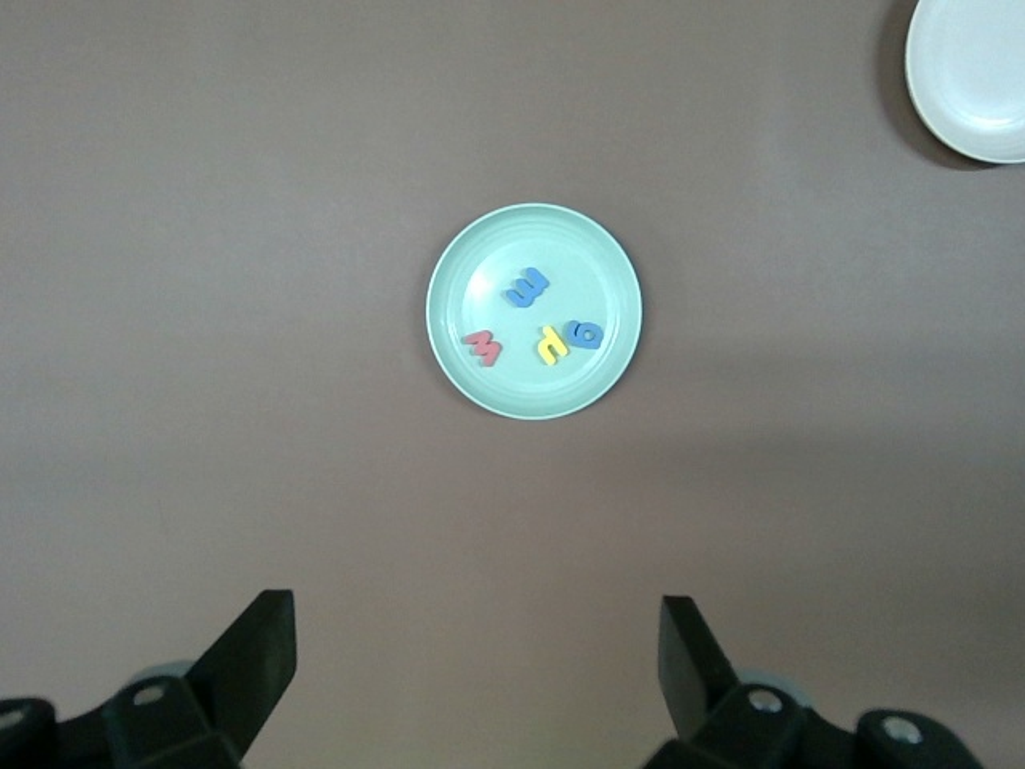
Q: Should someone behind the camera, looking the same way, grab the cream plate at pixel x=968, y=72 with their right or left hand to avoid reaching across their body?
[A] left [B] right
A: B
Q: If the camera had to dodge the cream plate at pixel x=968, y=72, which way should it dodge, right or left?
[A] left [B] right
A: A
